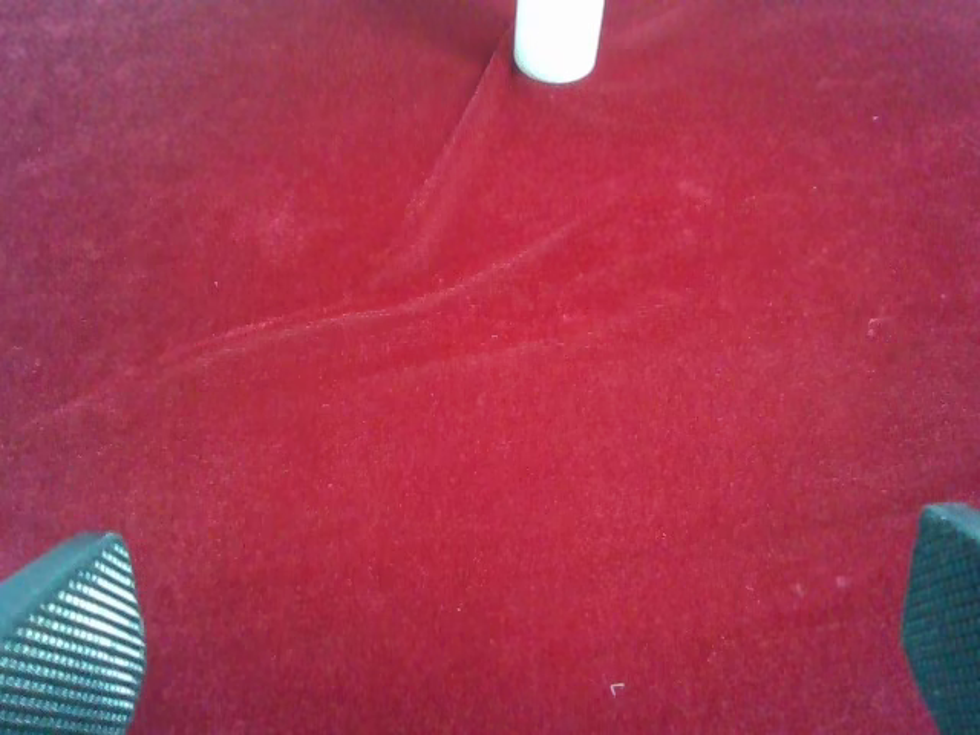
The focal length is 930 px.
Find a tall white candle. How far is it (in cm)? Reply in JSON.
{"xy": [555, 34], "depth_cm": 51.6}
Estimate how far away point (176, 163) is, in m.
0.499
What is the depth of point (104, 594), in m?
0.117
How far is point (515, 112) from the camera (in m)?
0.530
